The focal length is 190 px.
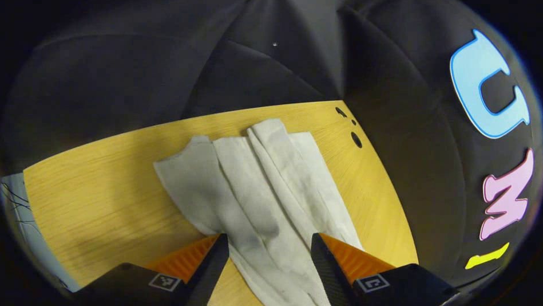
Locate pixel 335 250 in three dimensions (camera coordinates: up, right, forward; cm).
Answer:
(-7.3, 4.3, 10.1)

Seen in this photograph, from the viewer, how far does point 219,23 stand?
381 mm

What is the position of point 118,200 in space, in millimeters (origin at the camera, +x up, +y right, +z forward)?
(-36, -103, 88)

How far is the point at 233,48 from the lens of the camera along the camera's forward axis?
0.459 meters

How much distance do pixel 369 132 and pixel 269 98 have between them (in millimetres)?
383

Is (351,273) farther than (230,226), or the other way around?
(230,226)

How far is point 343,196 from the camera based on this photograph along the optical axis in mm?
280

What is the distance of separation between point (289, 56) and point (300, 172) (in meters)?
0.484

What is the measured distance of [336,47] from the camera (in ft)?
1.530

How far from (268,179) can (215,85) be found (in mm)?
482

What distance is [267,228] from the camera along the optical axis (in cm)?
14.9

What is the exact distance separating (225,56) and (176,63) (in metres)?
0.152

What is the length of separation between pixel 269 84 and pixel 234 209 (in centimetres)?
54.7

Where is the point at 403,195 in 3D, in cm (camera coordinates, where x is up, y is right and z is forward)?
(-17.3, 49.0, 53.7)

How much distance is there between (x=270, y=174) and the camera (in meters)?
0.174

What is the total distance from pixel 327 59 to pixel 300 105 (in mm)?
323

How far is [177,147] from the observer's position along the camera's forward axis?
0.450 feet

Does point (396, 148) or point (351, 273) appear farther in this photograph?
point (396, 148)

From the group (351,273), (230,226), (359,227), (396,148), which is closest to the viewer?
(351,273)

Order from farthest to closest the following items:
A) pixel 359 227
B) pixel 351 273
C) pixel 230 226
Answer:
pixel 359 227 > pixel 230 226 > pixel 351 273

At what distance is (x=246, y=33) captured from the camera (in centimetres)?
43.5

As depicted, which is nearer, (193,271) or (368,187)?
(193,271)

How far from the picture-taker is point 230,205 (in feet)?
0.460
